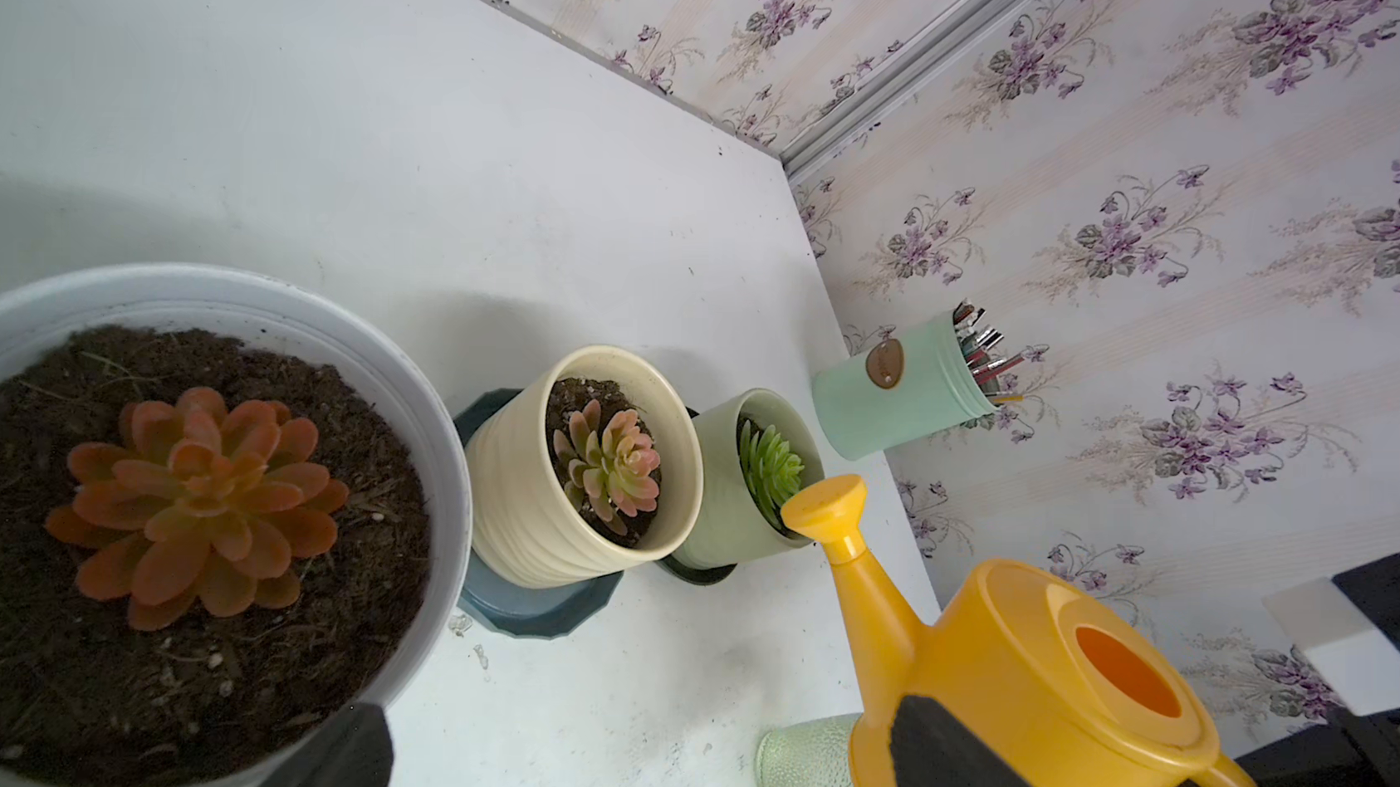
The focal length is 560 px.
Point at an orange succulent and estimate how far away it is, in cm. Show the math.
Pixel: (203, 502)
Endpoints: (177, 400), (215, 615)
Apparent size = √((215 - 177)² + (615 - 400)²) = 218 px
Physical size ≈ 5.6 cm
Depth = focal length × physical size / apparent size = 560 × 5.6 / 218 = 14.4 cm
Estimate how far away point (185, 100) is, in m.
0.286
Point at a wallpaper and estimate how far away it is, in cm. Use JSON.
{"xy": [1167, 173], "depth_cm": 60.2}
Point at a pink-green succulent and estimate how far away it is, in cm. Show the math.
Pixel: (614, 461)
Endpoints: (579, 412), (635, 514)
Apparent size = √((635 - 579)² + (514 - 412)²) = 116 px
Physical size ≈ 5.6 cm
Depth = focal length × physical size / apparent size = 560 × 5.6 / 116 = 27.0 cm
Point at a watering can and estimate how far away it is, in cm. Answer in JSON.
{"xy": [1050, 678], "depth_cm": 20.7}
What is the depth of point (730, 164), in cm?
69.1
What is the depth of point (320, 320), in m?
0.181
